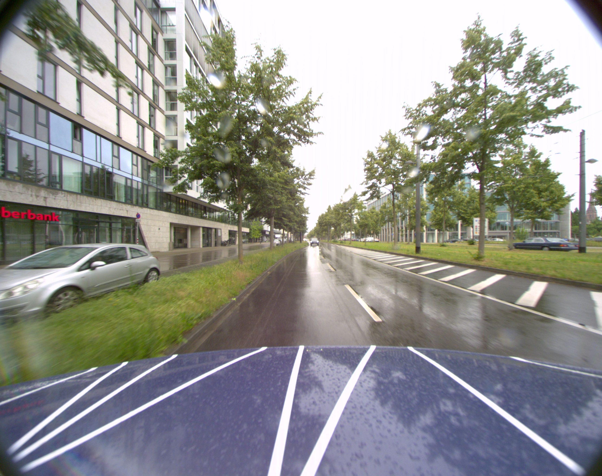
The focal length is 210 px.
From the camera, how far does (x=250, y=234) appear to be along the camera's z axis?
2568 inches

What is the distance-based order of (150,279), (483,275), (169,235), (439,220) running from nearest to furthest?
(150,279) → (483,275) → (169,235) → (439,220)

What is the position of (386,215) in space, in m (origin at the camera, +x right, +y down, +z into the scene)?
(20.44, -6.09, 51.26)

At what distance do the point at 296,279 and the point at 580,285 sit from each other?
838cm

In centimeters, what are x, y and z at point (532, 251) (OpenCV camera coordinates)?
(2201, 102, 2022)

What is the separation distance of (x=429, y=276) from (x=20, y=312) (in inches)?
444

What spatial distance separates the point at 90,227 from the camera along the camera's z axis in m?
16.1

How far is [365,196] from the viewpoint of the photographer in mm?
21999

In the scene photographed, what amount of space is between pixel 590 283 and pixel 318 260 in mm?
12177

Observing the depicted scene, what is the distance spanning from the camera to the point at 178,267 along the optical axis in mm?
12692

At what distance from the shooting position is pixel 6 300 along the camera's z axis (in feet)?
12.1

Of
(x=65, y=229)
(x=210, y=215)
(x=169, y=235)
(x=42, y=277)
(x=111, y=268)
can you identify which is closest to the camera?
(x=42, y=277)

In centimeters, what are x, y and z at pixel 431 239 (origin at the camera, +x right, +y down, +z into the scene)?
(4848, -31, 7901)

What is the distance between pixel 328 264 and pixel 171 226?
2304 cm

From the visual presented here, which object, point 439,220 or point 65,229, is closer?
point 65,229

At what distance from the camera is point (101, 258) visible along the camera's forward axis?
18.7 feet

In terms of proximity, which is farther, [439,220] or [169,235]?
[439,220]

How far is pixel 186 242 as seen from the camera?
3256cm

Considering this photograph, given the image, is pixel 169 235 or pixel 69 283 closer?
pixel 69 283

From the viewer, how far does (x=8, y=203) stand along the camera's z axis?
455 inches

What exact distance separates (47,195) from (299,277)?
56.1 ft

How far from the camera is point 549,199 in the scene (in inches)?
1076

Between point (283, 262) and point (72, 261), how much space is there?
418 inches
